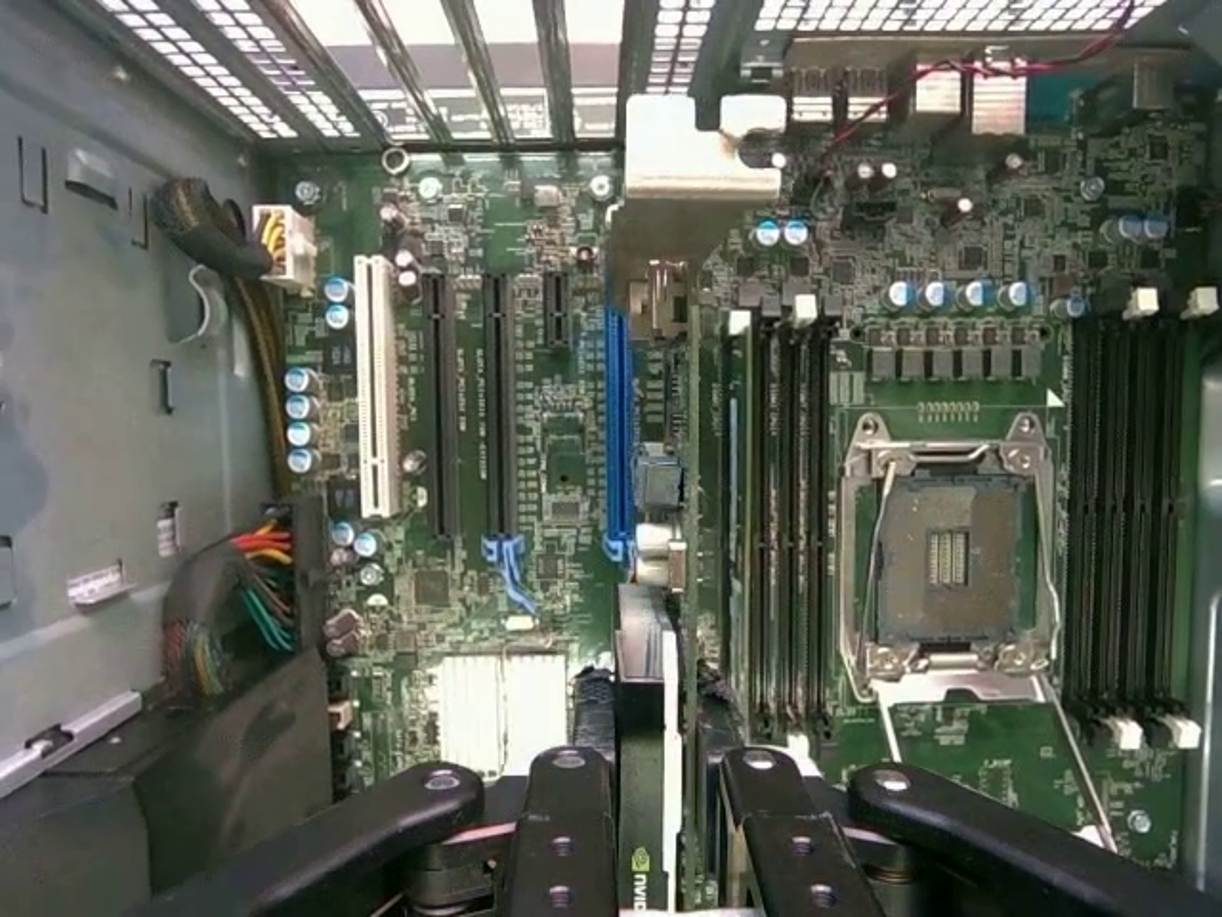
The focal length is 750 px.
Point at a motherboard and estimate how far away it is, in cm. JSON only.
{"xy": [905, 438], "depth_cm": 26.3}
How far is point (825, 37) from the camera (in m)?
0.22
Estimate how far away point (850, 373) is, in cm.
26.1
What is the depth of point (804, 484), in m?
0.26
